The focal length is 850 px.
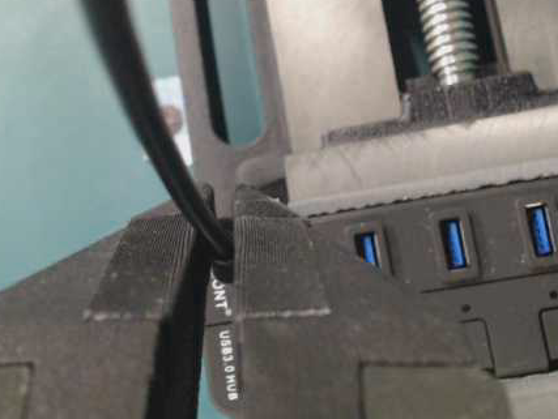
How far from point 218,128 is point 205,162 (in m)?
0.01

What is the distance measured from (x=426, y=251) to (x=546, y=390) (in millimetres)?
42

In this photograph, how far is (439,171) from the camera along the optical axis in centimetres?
21.1

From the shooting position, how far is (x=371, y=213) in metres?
0.21

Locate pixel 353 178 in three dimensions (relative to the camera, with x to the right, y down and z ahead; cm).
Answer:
(1.9, -0.8, 21.3)

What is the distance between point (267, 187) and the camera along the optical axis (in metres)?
0.25

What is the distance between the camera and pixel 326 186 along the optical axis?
21.3 centimetres

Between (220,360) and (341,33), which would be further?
(341,33)

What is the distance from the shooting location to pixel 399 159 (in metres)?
0.21

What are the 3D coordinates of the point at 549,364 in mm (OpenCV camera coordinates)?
(64, 37, 204)

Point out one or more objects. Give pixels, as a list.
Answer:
- USB [218,255]

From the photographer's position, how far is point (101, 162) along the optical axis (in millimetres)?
276

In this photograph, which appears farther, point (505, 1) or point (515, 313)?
point (505, 1)

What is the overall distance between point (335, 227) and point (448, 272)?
0.03 m

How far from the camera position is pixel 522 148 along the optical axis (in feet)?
0.69

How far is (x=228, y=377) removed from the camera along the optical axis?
0.21m

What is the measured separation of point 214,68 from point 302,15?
0.04 m

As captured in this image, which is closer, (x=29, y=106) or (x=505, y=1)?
(x=505, y=1)
